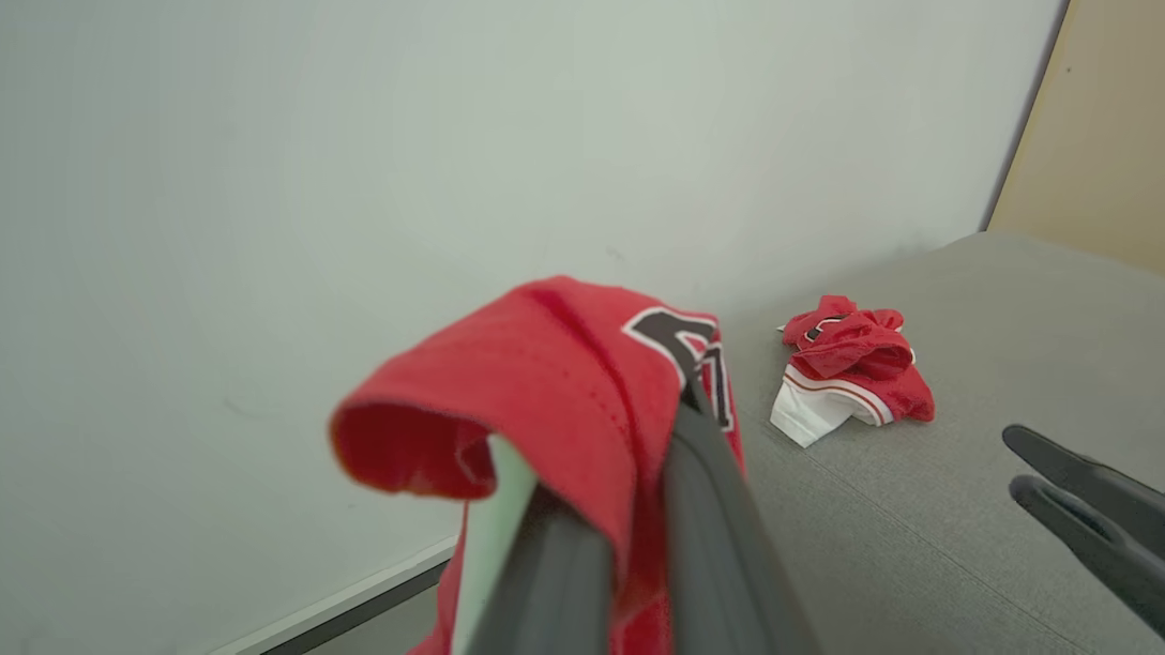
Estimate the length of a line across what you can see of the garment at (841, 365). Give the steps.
Physical span ≈ 13.1 cm
Edge pixels: (783, 378), (913, 351)
Span in the image = √((913 - 783)² + (378 - 351)²) = 133 px
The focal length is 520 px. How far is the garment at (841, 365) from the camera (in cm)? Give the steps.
Distance from the camera = focal length × physical span / span in the image = 520 × 13.1 / 133 = 51.2 cm
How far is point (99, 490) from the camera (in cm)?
42.0
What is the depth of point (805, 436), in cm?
54.2
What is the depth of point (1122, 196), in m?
1.25
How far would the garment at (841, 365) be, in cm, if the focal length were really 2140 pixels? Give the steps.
Distance from the camera = focal length × physical span / span in the image = 2140 × 13.1 / 133 = 210.8 cm
